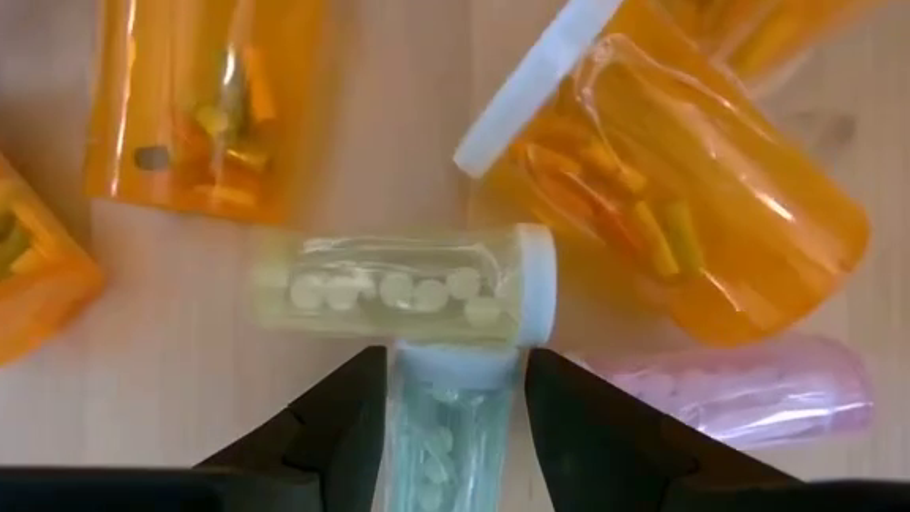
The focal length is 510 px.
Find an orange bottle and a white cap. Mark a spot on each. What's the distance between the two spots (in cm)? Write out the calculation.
Orange bottle: at (620, 139), depth ≈ 9.7 cm
White cap: at (539, 266), depth ≈ 9.8 cm
Offset in the image plane ≈ 2.9 cm
Depth offset = 9.8 - 9.7 = 0.1 cm
Distance = √(offset in the image plane² + depth offset²) = √(2.9² + 0.1²) = 2.9 cm
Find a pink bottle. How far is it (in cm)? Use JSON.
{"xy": [774, 392], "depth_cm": 11.4}
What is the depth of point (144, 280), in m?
0.12
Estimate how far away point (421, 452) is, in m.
0.11
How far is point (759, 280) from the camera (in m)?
0.10
